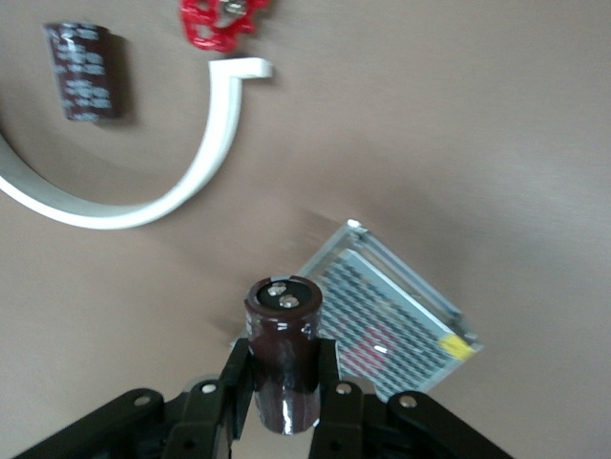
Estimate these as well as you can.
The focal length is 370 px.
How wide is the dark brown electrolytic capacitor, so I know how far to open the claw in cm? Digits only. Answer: 2.6
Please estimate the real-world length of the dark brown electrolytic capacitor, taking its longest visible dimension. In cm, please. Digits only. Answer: 6.6
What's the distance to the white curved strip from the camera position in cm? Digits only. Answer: 21.0
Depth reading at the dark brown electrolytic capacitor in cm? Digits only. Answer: 13.8
